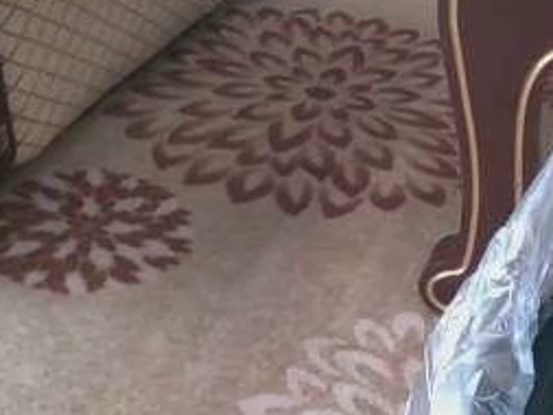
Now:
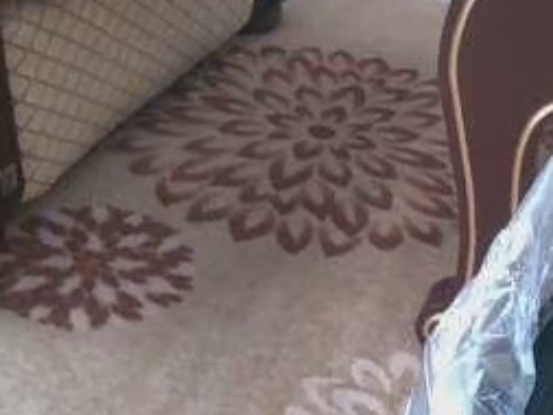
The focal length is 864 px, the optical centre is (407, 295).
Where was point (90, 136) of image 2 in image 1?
[83, 98]
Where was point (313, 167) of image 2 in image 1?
[312, 128]
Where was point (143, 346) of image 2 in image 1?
[141, 309]
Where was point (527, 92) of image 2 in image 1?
[531, 38]
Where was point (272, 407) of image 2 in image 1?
[273, 368]
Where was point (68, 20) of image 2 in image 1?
out of view
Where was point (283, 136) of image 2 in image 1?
[281, 98]
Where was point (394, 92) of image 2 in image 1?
[394, 53]
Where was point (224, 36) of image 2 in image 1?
out of view
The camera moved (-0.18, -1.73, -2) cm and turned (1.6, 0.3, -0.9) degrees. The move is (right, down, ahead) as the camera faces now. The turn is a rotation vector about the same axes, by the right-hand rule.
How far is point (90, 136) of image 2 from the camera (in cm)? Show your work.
Match in image 1: (83, 98)
Lens distortion: small
With the camera's turn undone = (83, 98) rotated by (-1.6, -0.3, 0.9) degrees = (83, 118)
Parallax in y = 118 − 136 = -18 px
Pixels from centre = 118 − 295 = -177 px
Depth = (focal length × move down − pixels from centre × move ahead) ÷ parallax = (864 × (-1.73) − (-177) × (-2)) ÷ (-18) = (-1494.72 − 354) ÷ (-18) = -1848.72 ÷ (-18) = 102.7 cm
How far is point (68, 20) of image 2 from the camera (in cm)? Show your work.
Match in image 1: out of view, so can't triangulate
Estimated depth ≈ 88.1 cm
